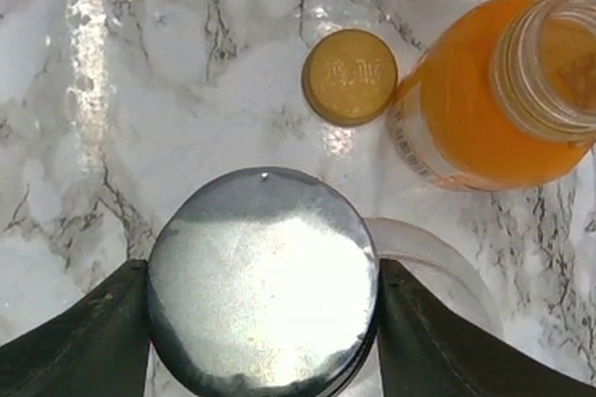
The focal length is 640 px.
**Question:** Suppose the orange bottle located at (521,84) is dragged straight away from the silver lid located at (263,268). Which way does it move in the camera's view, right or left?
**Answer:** Right

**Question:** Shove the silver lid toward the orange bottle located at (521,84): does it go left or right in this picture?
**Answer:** Right

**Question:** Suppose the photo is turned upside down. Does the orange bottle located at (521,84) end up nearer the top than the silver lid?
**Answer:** No

